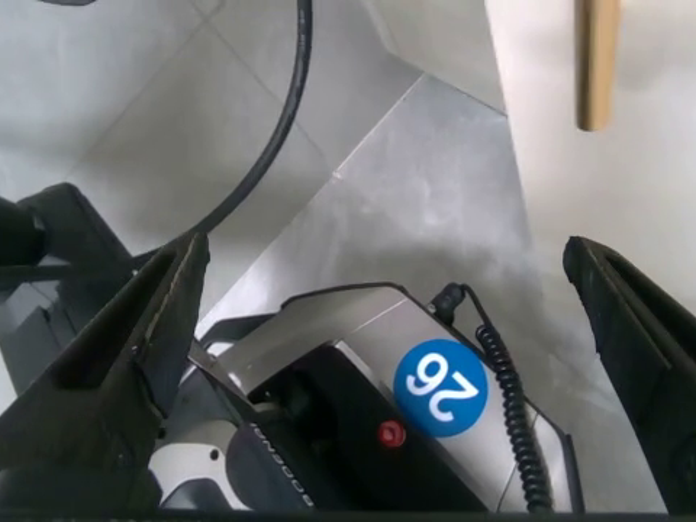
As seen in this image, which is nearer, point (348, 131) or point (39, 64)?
point (39, 64)

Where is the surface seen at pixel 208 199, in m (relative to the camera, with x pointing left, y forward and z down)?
(0.229, 0.784, -0.102)

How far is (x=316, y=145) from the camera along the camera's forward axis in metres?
0.84

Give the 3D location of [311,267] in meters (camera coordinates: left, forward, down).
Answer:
(0.068, 0.888, 0.012)

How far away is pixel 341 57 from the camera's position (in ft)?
2.48

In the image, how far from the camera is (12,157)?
580 mm

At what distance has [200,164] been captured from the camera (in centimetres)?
73.3

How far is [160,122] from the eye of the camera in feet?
2.14

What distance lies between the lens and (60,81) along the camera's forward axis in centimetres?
55.1

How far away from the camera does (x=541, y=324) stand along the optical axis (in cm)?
67.8

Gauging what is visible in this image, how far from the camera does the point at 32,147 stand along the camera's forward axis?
58.4 cm

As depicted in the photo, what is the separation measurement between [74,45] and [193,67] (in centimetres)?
13.9

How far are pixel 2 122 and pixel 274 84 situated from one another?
350 mm

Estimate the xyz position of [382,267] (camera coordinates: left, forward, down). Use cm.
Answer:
(-5.9, 81.7, 1.1)

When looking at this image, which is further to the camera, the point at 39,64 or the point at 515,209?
the point at 515,209

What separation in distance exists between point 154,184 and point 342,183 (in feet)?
1.11

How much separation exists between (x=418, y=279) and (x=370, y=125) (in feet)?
1.02

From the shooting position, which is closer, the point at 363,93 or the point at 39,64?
the point at 39,64

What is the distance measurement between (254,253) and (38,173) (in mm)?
394

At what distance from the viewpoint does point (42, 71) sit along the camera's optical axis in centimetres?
53.5

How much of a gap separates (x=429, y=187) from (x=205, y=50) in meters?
0.41
